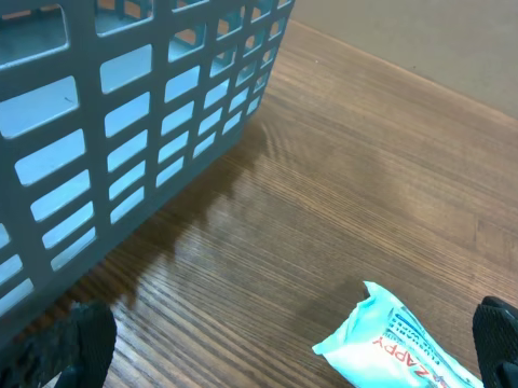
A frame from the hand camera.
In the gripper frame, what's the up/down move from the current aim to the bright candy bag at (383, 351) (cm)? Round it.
down 9 centimetres

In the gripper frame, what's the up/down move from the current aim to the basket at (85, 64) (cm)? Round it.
up 6 centimetres

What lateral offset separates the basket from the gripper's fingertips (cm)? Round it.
left 7 centimetres

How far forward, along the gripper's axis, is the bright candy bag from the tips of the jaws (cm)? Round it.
6 centimetres

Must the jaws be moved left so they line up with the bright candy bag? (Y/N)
N

